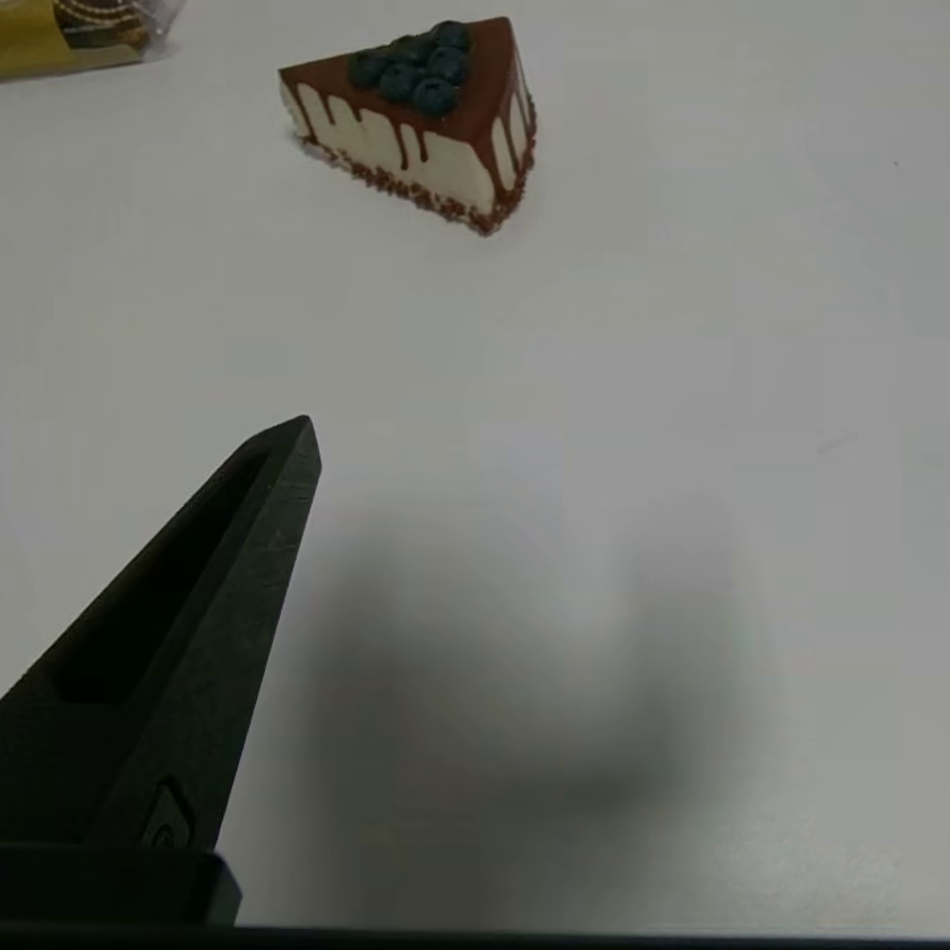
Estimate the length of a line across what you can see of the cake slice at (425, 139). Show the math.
Actual span ≈ 8.6 cm
Edges: (332, 166), (534, 108)
Span in the image = √((534 − 332)² + (166 − 108)²) = 210 px
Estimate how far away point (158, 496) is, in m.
0.29
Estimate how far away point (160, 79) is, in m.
0.39
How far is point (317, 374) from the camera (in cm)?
30.9
